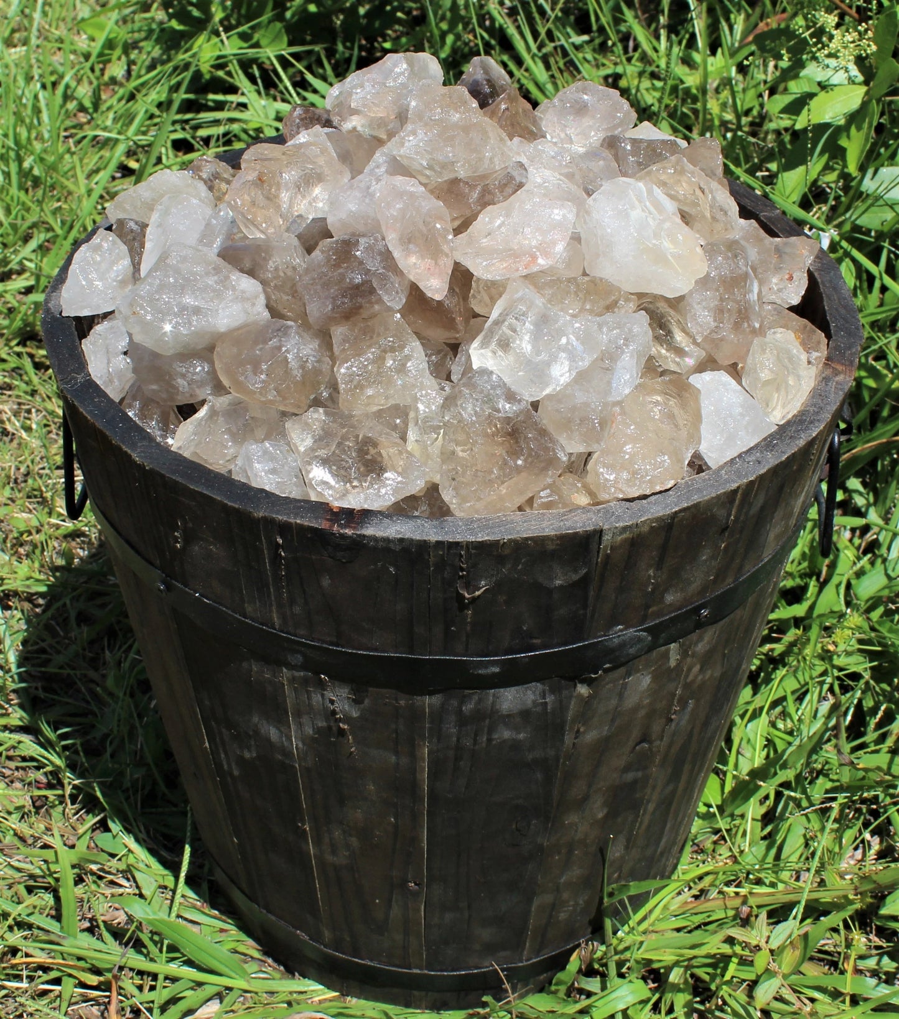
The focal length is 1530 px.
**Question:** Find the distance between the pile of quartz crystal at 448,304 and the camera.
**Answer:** 0.639 m

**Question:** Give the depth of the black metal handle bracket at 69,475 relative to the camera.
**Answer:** 0.728 m

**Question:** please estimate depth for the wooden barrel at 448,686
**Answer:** 0.599 m

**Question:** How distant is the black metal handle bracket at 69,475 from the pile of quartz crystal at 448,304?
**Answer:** 0.213 m

